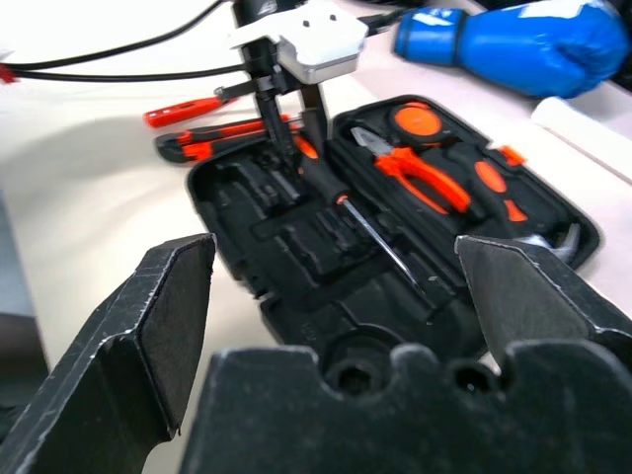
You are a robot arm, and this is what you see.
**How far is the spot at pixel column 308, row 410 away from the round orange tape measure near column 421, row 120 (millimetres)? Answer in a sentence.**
The real-world distance between the spot at pixel column 308, row 410 and the round orange tape measure near column 421, row 120 is approximately 392 mm.

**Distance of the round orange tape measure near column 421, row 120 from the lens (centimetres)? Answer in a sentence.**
Looking through the camera, the round orange tape measure near column 421, row 120 is about 39.5 cm away.

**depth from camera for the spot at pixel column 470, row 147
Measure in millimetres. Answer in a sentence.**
The z-distance from the camera to the spot at pixel column 470, row 147 is 373 mm.

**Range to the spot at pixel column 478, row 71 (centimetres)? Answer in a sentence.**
In this image, the depth of the spot at pixel column 478, row 71 is roughly 49.6 cm.

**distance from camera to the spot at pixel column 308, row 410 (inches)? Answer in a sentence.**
From the viewpoint of this photo, the spot at pixel column 308, row 410 is 1.7 in away.

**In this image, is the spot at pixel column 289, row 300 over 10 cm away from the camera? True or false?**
True

